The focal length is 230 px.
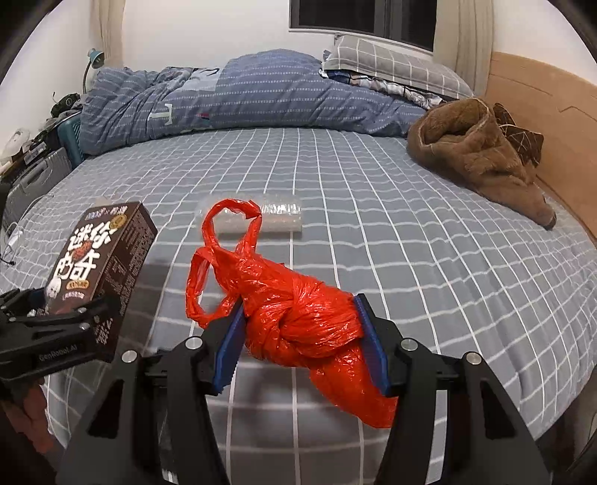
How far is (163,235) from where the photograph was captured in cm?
29.4

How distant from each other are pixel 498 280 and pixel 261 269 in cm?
31.6

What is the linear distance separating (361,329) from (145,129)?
102.5cm

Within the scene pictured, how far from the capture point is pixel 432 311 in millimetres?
215

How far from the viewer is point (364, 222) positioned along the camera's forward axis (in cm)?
32.4

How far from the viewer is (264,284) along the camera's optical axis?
10.8 centimetres

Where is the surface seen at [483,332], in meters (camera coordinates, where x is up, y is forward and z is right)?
(-0.100, 0.183, 0.201)

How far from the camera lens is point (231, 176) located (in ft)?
1.469

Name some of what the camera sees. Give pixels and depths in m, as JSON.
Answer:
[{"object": "knotted red plastic bag", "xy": [299, 313], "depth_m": 0.096}, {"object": "blue duvet", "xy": [243, 101], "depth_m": 0.656}, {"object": "brown fleece garment", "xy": [481, 153], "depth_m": 0.402}, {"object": "grey checked sheet", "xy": [410, 261], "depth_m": 0.269}]

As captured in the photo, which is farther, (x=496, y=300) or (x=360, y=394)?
(x=496, y=300)

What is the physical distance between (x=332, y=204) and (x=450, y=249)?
198 mm

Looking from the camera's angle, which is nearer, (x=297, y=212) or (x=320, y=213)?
(x=297, y=212)

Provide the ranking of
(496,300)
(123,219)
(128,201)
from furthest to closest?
(128,201)
(496,300)
(123,219)

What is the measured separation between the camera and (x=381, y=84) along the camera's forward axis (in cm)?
68.4

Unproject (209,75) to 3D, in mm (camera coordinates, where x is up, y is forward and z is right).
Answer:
(629, 643, -356)

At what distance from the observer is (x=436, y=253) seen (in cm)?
28.1

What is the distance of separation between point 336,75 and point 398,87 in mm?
243

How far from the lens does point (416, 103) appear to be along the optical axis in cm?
69.5
